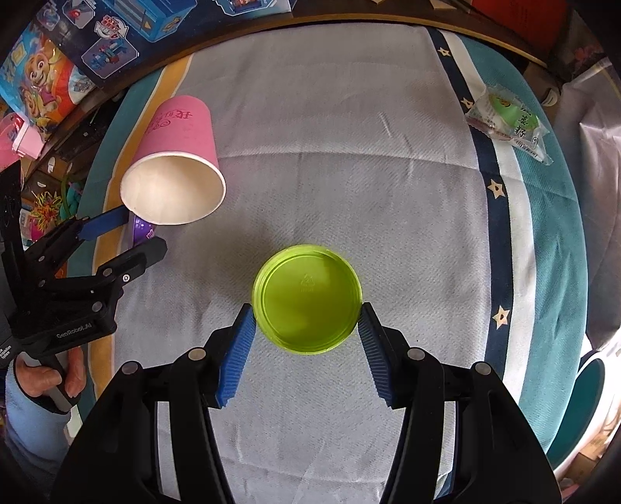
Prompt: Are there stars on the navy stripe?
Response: Yes, there are.

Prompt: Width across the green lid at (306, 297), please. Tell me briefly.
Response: Around 57 mm, I'd say.

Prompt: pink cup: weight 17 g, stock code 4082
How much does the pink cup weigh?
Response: 17 g

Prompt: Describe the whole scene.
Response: A grey cloth with teal, navy, white and yellow-orange stripes along its sides covers a table. A gripper with blue fingertips is around a round lime-green object, while a second black gripper, with a person's hand near it, is beside a tipped pink cup on the left. A clear packet with something green inside lies at the upper right, and colourful packaging and clutter surround the table.

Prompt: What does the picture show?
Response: Black grippers work over a cloth-covered table holding a round green object, a pink cup on its side and a small clear packet.

